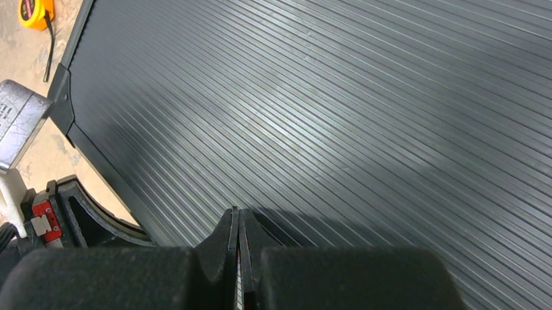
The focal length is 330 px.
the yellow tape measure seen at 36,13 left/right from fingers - 26 centimetres to the left
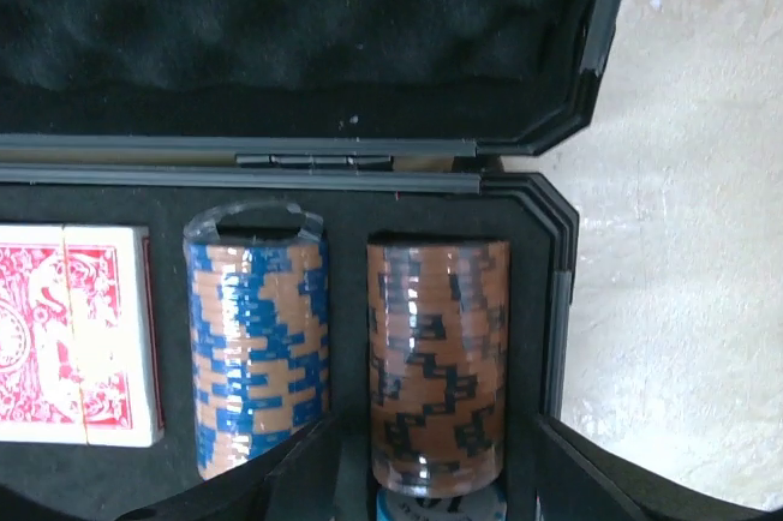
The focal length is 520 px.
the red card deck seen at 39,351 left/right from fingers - 11 centimetres to the left
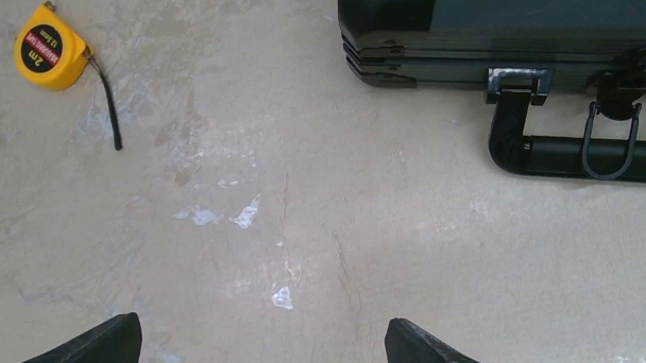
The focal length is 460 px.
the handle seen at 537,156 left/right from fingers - 17 centimetres to the right
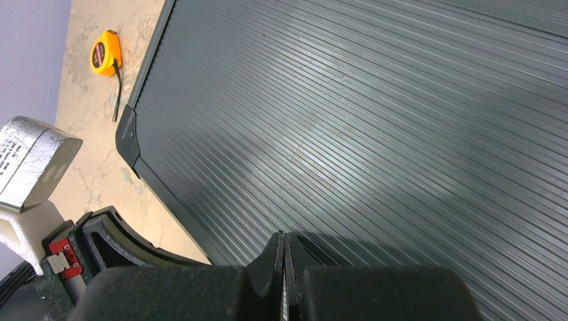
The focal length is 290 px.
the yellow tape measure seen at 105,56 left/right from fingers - 27 centimetres to the left
